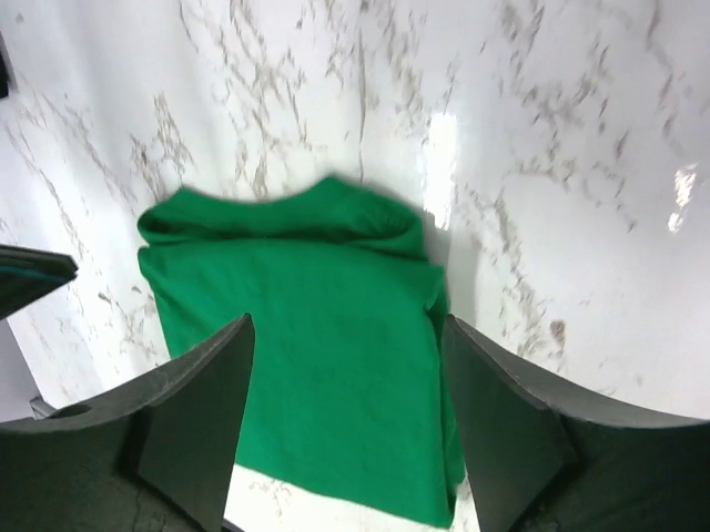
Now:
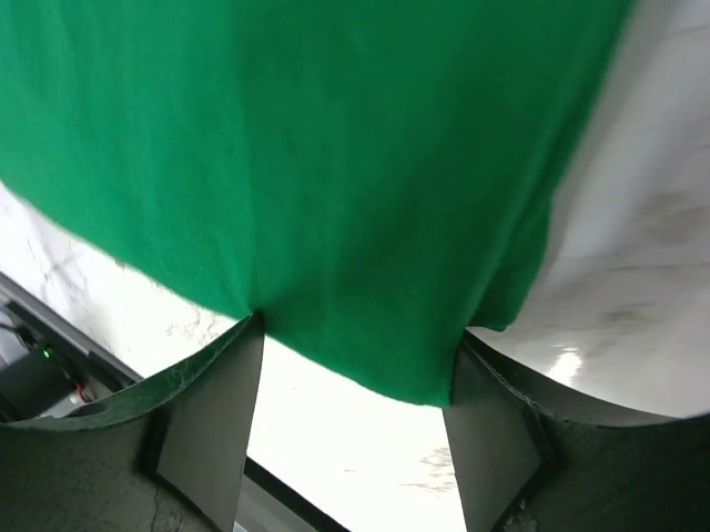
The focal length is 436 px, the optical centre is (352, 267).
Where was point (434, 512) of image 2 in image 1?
out of view
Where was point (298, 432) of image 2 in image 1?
out of view
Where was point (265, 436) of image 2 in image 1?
out of view
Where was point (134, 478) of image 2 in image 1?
on the gripper
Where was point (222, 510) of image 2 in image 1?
on the gripper
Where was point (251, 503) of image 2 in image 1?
out of view
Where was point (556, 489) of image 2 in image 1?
on the gripper
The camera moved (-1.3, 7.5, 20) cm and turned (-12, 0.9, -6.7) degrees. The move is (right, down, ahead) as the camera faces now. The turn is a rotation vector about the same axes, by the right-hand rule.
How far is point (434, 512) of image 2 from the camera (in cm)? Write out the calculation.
Match in image 1: out of view, so can't triangulate
Depth by eye: about 21.9 cm
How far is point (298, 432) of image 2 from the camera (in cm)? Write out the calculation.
Match in image 1: out of view, so can't triangulate
Depth by eye: about 25.7 cm
